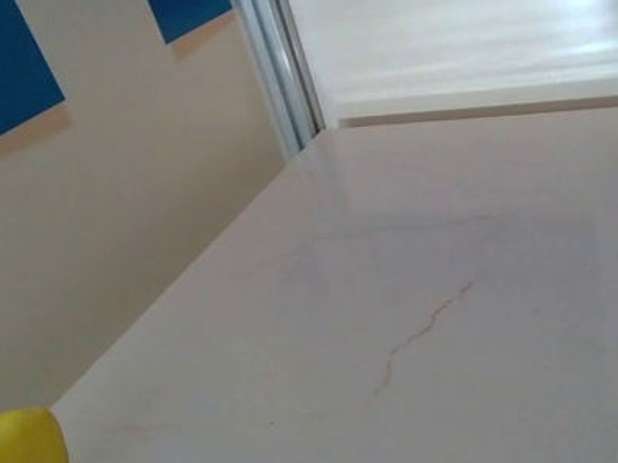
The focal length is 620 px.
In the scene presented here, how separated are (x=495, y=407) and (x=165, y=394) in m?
0.17

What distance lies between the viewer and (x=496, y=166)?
0.44 meters

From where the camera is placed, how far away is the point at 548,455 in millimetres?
231

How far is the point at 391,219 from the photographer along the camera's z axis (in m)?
0.42

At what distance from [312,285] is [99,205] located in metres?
0.17

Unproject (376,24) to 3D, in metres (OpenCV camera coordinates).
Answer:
(0.062, -0.190, 0.555)

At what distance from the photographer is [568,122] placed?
46.3cm

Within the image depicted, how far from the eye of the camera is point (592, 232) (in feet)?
1.11

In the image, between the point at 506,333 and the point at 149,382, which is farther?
the point at 149,382

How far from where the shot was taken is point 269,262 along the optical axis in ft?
1.38

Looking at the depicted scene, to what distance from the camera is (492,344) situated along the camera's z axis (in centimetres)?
29.0

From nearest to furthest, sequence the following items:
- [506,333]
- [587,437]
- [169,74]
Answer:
1. [587,437]
2. [506,333]
3. [169,74]

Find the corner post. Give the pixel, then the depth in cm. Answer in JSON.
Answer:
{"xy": [247, 8], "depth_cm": 56.7}

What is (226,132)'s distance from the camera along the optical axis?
566mm

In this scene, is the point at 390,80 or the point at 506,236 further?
the point at 390,80

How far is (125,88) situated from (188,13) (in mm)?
101

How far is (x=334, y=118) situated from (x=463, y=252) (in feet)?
1.01

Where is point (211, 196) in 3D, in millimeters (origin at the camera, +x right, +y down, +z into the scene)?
(-84, -31, 549)
